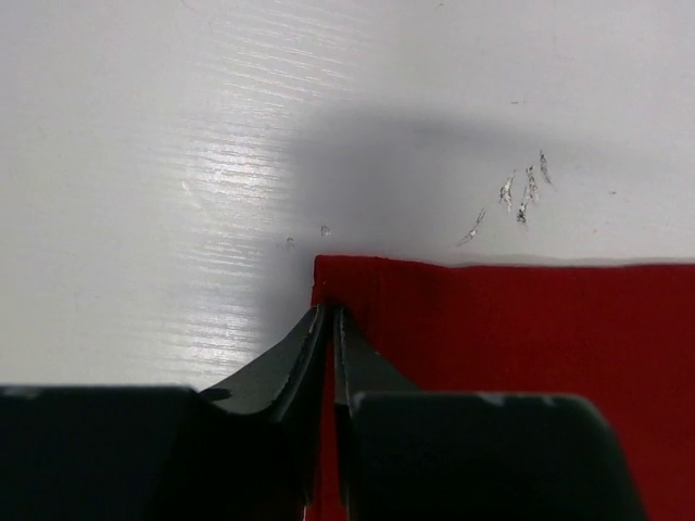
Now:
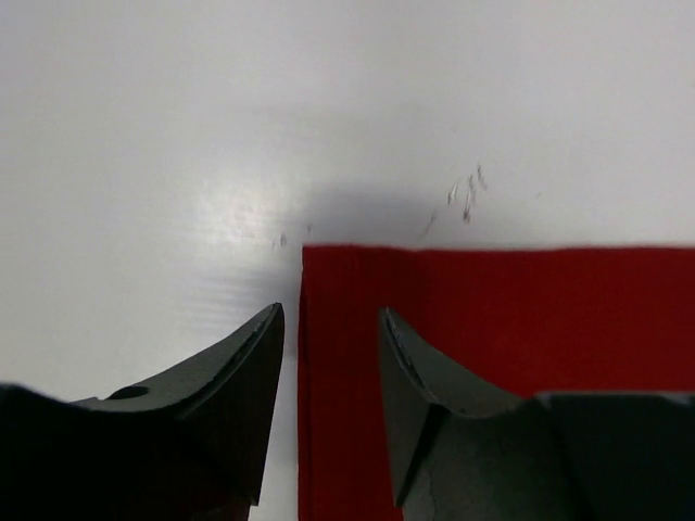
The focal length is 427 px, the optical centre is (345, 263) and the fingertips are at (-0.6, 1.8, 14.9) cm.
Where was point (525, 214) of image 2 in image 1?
[595, 215]
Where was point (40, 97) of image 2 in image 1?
out of view
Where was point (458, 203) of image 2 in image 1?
[513, 199]
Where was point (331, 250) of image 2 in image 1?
[350, 262]
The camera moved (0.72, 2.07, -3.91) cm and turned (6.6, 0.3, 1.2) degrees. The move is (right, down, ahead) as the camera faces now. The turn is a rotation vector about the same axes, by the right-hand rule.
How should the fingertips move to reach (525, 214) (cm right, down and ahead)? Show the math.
Same point in image 1: (595, 215)
Lens distortion: small
Corrected for the turn = (595, 215) rotated by (-6.6, -0.3, -1.2) degrees = (590, 259)
Parallax in x = 590 − 525 = 65 px
Pixels from centre = 590 − 345 = 245 px
Depth = (focal length × move right − pixels from centre × move ahead) / parallax = (427 × 0.72 − 245 × (-3.91)) / 65 = (307.44 − (-957.95)) / 65 = 1265.39 / 65 = 19.5 cm
Right of the camera = (x − centre x) × depth / focal length = (525 − 345) × 19.5 / 427 = 8.2 cm
Down from the camera = (y − centre y) × depth / focal length = (214 − 263) × 19.5 / 427 = -2.2 cm
From the fingertips = (right, down, depth) − fingertips = (8.2, -2.2, 19.5) − (-0.6, 1.8, 14.9) = (8.8, -4.0, 4.6) cm
Between the fingers? no
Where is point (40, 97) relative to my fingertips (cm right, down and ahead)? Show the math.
Same point in image 1: out of view, so can't triangulate
Depth by eye ≈ 17.5 cm
Right of the camera ≈ -12.7 cm
Down from the camera ≈ -6.9 cm
From the fingertips = (right, down, depth) − fingertips = (-12.7, -6.9, 17.5) − (-0.6, 1.8, 14.9) = (-12.1, -8.7, 2.6) cm
Between the fingers? no
